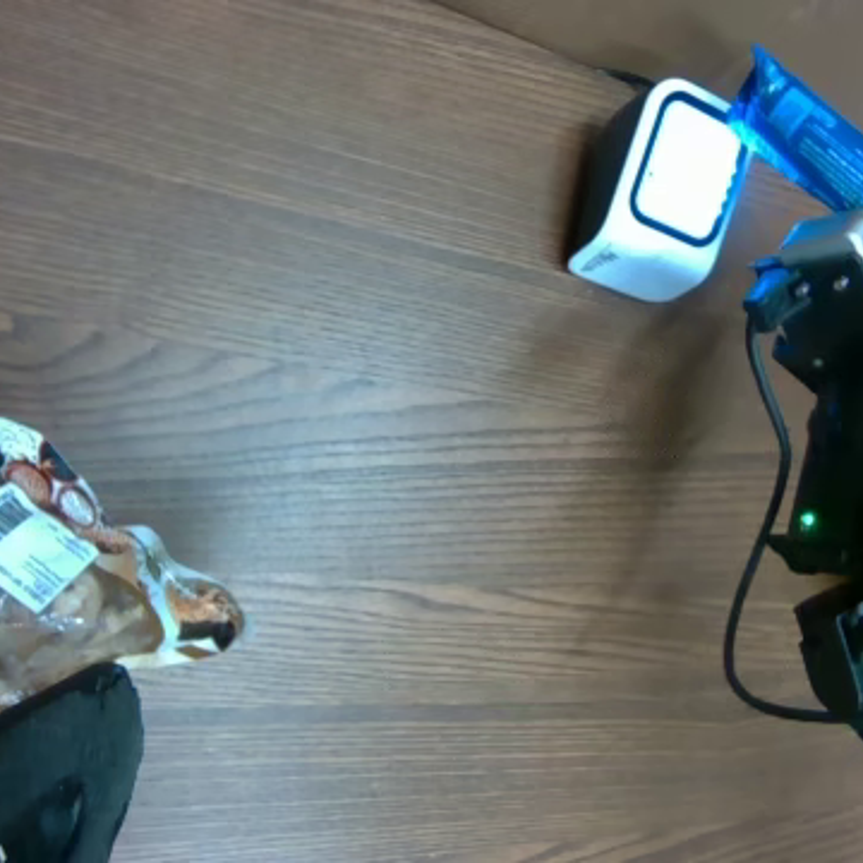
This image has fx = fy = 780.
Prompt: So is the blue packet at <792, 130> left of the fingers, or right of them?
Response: It's right for the blue packet at <792, 130>.

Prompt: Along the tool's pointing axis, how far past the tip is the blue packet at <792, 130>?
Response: 0.403 m along the approach axis.

